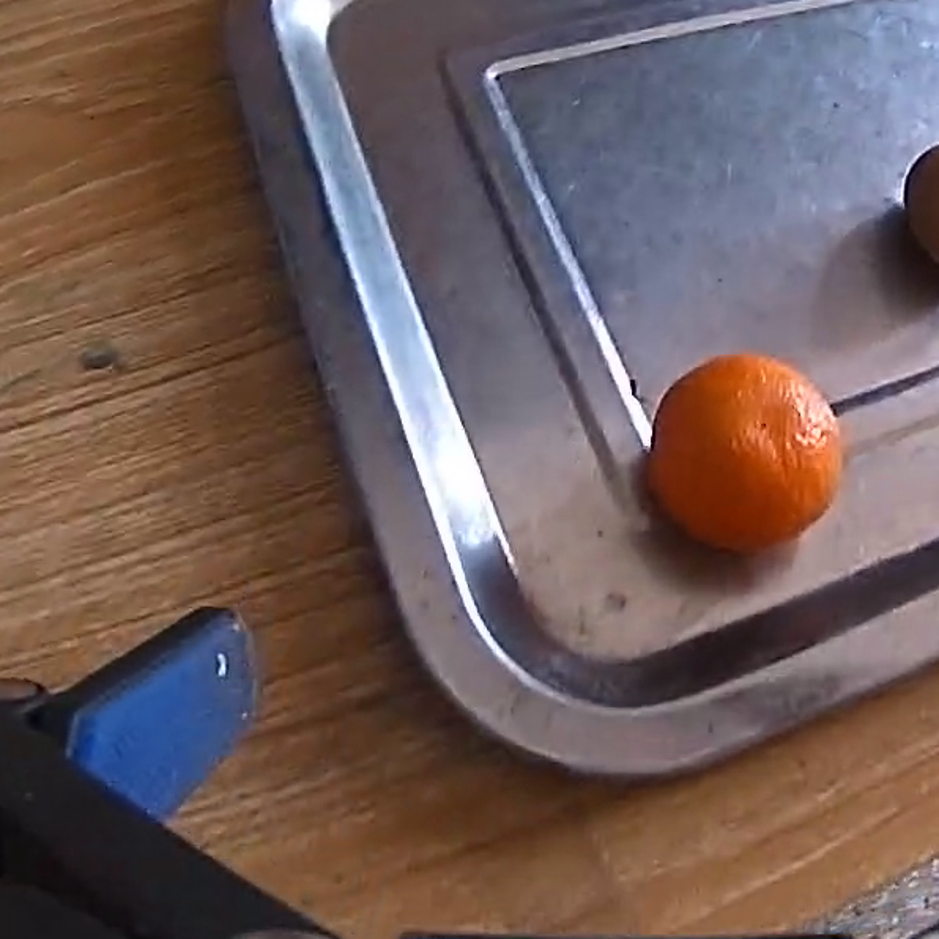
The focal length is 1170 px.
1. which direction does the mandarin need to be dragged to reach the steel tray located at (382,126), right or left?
left
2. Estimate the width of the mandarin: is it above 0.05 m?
nope
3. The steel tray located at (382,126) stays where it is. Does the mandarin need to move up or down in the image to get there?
up
